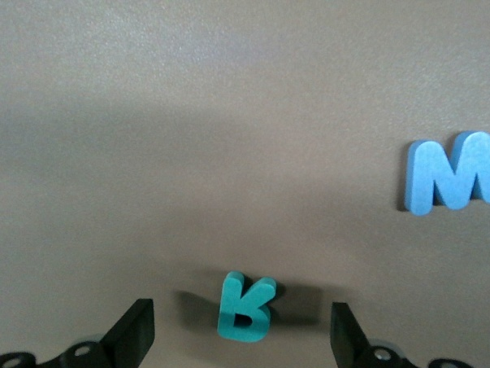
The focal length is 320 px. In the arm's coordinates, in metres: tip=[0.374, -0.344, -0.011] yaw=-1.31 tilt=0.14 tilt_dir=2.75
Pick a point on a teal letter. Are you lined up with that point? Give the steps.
Teal letter: pixel (245, 307)
Where the gripper would land: (242, 318)
Offset right in the picture ≈ 0.004 m
Offset up in the picture ≈ 0.014 m
Picture right, in the arm's axes = (cos(yaw), sin(yaw)) = (cos(-1.31), sin(-1.31)) = (0.258, -0.966)
Picture up, in the arm's axes = (-sin(yaw), cos(yaw)) = (0.966, 0.258)
Move = offset right × picture right + offset up × picture up = 0.004 × (0.258, -0.966) + 0.014 × (0.966, 0.258) = (0.015, 0.000) m
Goal = tip + move = (0.374, -0.344) + (0.015, 0.000) = (0.389, -0.344) m
Distance to move = √(0.015² + 0.000²) = 0.015 m
Lined up (within 0.02 m)? 0.015 < 0.02, so yes
